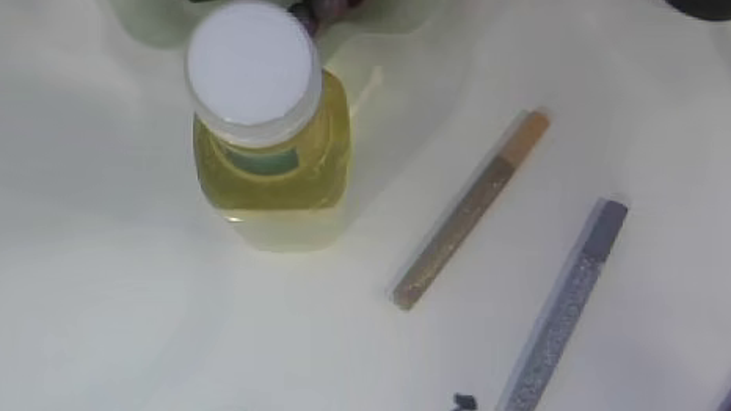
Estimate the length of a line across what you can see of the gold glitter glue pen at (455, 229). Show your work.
Real size ≈ 13.1 cm
Edges: (399, 305), (543, 113)
Size in pixels = √((543 - 399)² + (305 - 113)²) = 240 px
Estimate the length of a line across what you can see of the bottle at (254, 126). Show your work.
Real size ≈ 5.8 cm
Edges: (194, 133), (348, 117)
Size in pixels = √((348 - 194)² + (133 - 117)²) = 155 px
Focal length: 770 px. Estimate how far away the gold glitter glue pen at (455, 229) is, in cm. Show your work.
Distance = focal length × real size / size in pixels = 770 × 13.1 / 240 = 42.0 cm
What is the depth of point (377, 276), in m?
0.421
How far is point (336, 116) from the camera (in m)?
0.288
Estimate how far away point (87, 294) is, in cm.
42.0
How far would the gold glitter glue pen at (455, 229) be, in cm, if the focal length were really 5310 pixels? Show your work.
Distance = focal length × real size / size in pixels = 5310 × 13.1 / 240 = 289.8 cm
